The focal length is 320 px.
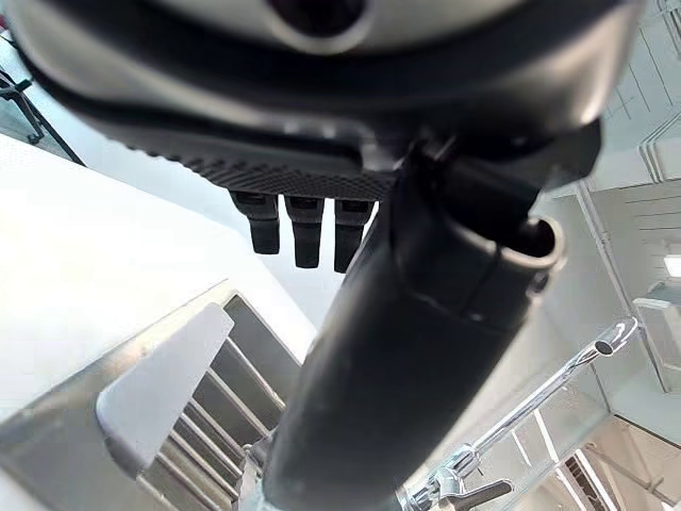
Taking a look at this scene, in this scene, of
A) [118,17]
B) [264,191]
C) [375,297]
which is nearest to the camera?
[118,17]

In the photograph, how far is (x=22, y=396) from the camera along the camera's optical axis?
15.7 cm

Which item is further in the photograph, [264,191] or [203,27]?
[264,191]

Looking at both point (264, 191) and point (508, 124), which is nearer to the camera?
point (508, 124)

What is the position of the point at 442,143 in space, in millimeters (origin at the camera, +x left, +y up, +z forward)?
(-14, 21, 54)

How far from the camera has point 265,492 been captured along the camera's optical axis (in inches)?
4.34

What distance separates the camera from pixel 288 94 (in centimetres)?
4.7

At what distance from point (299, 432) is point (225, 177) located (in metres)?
0.067

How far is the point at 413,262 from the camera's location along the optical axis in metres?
0.056

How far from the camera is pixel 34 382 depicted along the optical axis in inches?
6.60

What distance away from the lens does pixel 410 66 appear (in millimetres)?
44

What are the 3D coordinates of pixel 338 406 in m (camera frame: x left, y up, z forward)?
(0.004, -0.031, 0.073)

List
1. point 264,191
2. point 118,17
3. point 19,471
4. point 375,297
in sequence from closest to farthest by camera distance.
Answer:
point 118,17, point 375,297, point 264,191, point 19,471

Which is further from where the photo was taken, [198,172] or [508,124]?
[198,172]

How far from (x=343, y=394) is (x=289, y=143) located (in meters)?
0.052

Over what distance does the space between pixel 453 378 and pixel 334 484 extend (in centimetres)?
5.0

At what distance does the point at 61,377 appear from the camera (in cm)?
18.5

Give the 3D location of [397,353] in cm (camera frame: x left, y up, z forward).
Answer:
(-0.8, -1.7, 6.4)

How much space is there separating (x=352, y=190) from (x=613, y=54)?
0.177ft

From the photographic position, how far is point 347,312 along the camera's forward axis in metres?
0.070

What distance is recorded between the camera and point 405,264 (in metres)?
0.057
